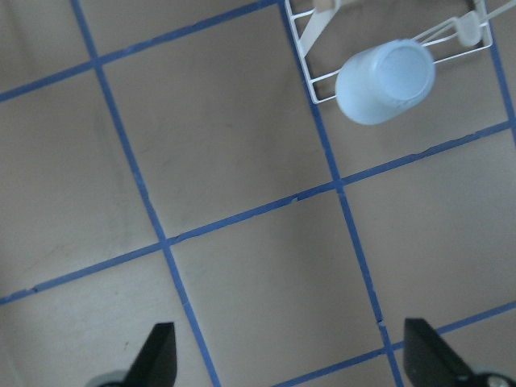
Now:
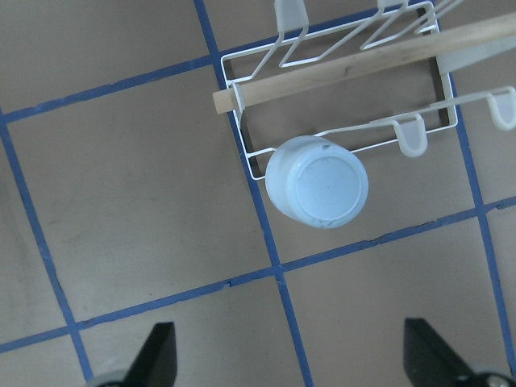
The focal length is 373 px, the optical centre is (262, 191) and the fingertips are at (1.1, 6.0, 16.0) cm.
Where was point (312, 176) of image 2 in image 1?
[391, 64]
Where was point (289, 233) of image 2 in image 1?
[347, 150]
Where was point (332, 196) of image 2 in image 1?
[407, 79]
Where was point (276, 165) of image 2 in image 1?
[353, 66]
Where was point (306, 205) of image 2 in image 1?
[387, 87]
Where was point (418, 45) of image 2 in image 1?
out of view
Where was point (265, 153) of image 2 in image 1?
[325, 79]
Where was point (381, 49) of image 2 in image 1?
out of view
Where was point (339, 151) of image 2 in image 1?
[411, 43]
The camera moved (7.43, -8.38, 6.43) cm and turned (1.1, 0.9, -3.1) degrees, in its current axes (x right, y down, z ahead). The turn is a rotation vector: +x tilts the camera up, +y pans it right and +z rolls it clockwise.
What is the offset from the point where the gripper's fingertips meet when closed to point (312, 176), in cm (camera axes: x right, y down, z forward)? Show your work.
Same point in image 1: (391, 64)
Lens distortion: small
Corrected for the turn = (391, 64) rotated by (-1.1, -0.9, 3.1) degrees = (390, 79)
Parallax in y = 79 − 176 = -97 px
Pixels from centre = 79 − 191 = -112 px
Depth = (focal length × move down − pixels from centre × move ahead) / parallax = (373 × (-8.38) − (-112) × 6.43) / (-97) = (-3125.74 − (-720.16)) / (-97) = -2405.58 / (-97) = 24.8 cm
Right of the camera = (x − centre x) × depth / focal length = (312 − 262) × 24.8 / 373 = 3.3 cm
Down from the camera = (y − centre y) × depth / focal length = (176 − 191) × 24.8 / 373 = -1.0 cm
From the fingertips = (right, down, depth) − fingertips = (3.3, -1.0, 24.8) − (1.1, 6.0, 16.0) = (2.2, -7.0, 8.8) cm
Between the fingers? no
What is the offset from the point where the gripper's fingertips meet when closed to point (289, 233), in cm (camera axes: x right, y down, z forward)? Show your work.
Same point in image 1: (347, 150)
Lens distortion: small
Corrected for the turn = (347, 150) rotated by (-1.1, -0.9, 3.1) degrees = (343, 162)
Parallax in y = 162 − 233 = -71 px
Pixels from centre = 162 − 191 = -29 px
Depth = (focal length × move down − pixels from centre × move ahead) / parallax = (373 × (-8.38) − (-29) × 6.43) / (-71) = (-3125.74 − (-186.47)) / (-71) = -2939.27 / (-71) = 41.4 cm
Right of the camera = (x − centre x) × depth / focal length = (289 − 262) × 41.4 / 373 = 3.0 cm
Down from the camera = (y − centre y) × depth / focal length = (233 − 191) × 41.4 / 373 = 4.7 cm
From the fingertips = (right, down, depth) − fingertips = (3.0, 4.7, 41.4) − (1.1, 6.0, 16.0) = (1.9, -1.3, 25.4) cm
Between the fingers? no
